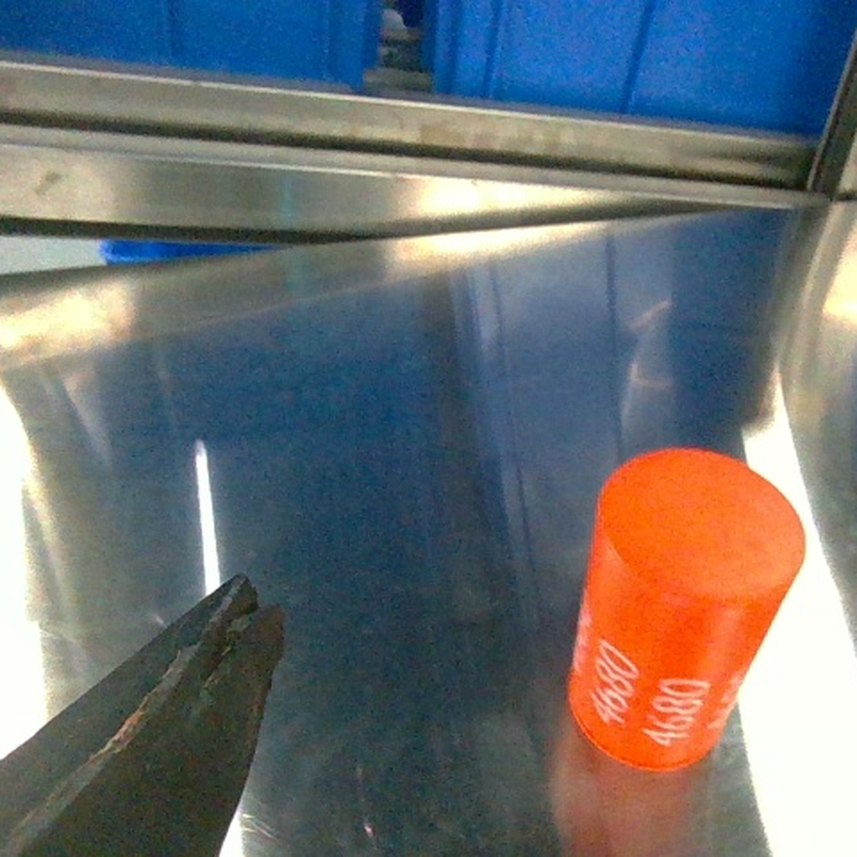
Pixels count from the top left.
Looking at the picture, what's the actual width of the capacitor at (690,609)? (in mm)
Answer: 44 mm
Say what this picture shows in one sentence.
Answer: A bright orange-red cylinder with white numbers on its side stands on a shiny metal surface, with a dark gripper tip at the lower left and blue containers in the background.
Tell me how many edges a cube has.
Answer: Twelve edges
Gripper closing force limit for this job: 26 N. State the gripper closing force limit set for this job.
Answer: The gripper closing force limit is 26 N.
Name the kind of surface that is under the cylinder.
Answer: A shiny metal surface
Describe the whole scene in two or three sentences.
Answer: The view looks over a reflective metal surface bounded by metal edges, with blue plastic-looking containers behind it. An orange-red cylinder printed with white digits stands on the right side. A dark, worn gripper finger reaches in from the lower left.
